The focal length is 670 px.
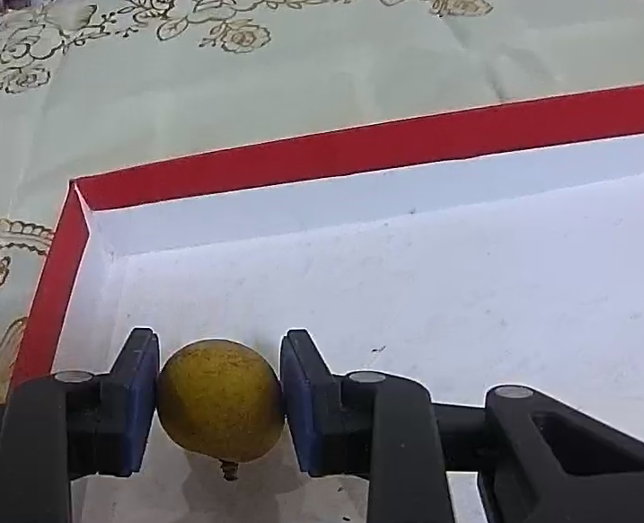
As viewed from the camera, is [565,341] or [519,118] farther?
[519,118]

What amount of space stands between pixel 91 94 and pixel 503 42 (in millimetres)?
205

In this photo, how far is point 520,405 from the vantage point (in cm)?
9.5

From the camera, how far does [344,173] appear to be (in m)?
0.220

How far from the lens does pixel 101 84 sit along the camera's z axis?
0.317 meters

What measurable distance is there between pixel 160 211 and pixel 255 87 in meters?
0.103

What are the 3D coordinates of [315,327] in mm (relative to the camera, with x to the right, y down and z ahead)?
(-2, 20, 200)

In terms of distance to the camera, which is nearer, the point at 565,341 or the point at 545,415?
the point at 545,415

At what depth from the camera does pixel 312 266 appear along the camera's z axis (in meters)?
0.217

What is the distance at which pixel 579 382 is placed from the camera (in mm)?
178

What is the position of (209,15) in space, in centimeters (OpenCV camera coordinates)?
(-6.0, -13.6, 35.2)

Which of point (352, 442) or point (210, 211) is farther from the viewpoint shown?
point (210, 211)

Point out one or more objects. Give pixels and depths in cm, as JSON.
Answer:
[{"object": "small round yellow-brown fruit", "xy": [221, 398], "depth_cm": 13.4}, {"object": "shallow red box", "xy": [495, 113], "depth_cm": 21.3}]

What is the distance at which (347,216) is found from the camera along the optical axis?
0.226 meters

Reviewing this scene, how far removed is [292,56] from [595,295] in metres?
0.191

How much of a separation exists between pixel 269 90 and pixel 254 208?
0.311 ft

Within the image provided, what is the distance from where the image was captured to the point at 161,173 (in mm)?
216

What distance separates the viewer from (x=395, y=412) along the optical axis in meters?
0.095
